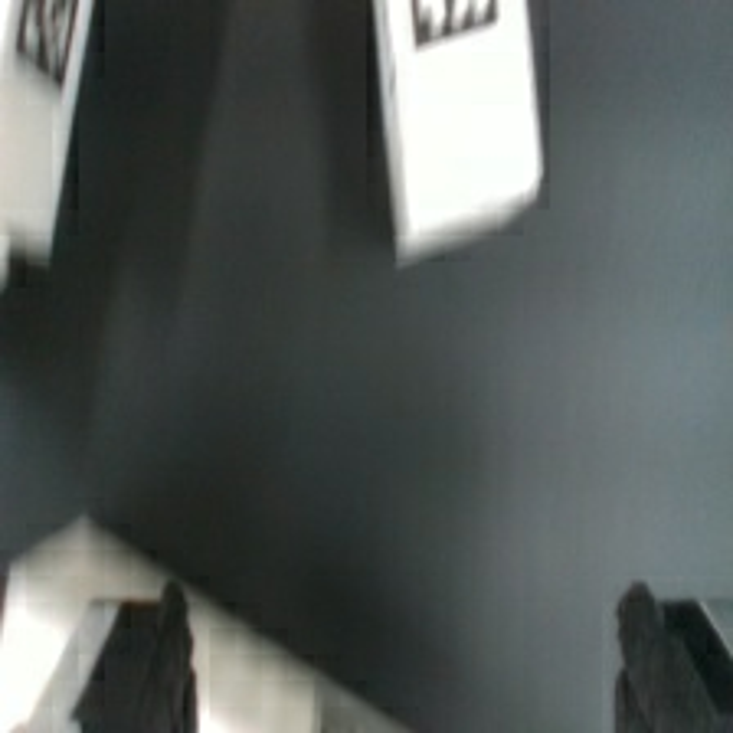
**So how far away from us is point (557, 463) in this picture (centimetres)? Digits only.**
14.7

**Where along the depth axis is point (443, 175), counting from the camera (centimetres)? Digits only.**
11.5

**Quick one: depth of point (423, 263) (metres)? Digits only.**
0.145

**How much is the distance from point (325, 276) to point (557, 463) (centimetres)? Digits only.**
7.2

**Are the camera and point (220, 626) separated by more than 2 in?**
Yes

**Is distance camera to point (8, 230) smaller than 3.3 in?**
No

